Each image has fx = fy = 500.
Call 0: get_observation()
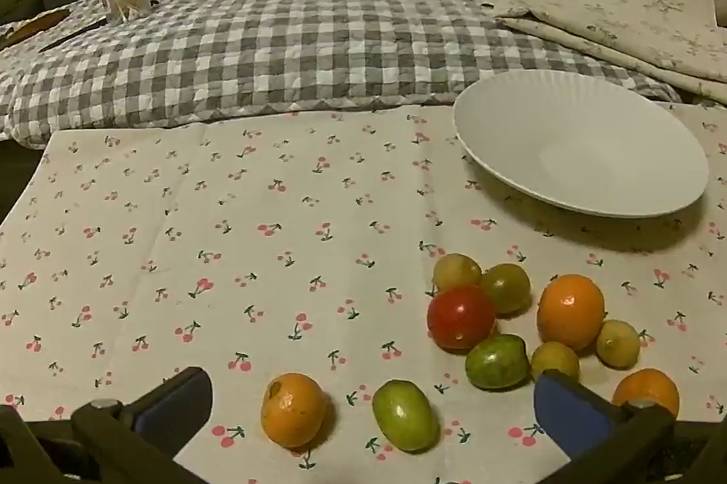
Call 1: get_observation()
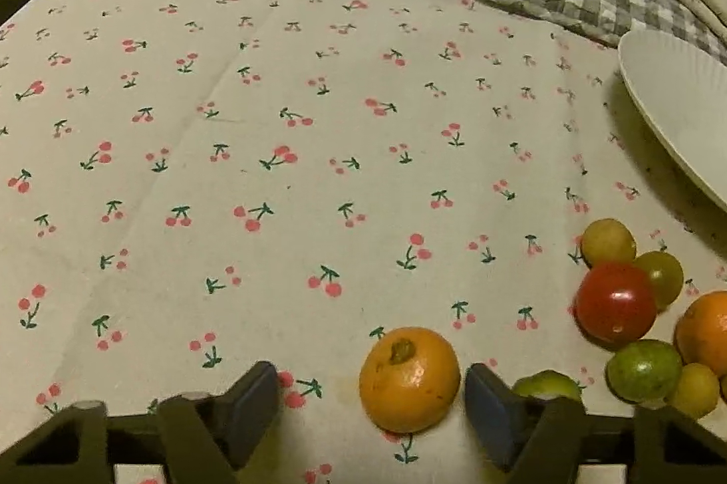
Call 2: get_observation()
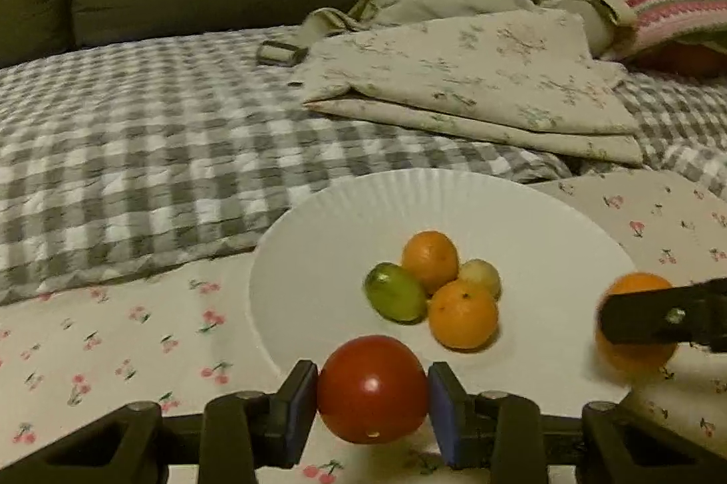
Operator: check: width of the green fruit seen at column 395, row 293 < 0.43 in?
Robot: No.
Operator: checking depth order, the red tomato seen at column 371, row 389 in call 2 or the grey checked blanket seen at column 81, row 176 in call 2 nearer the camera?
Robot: Comparing how far the red tomato seen at column 371, row 389 in call 2 and the grey checked blanket seen at column 81, row 176 in call 2 are from the camera, the nearer is the red tomato.
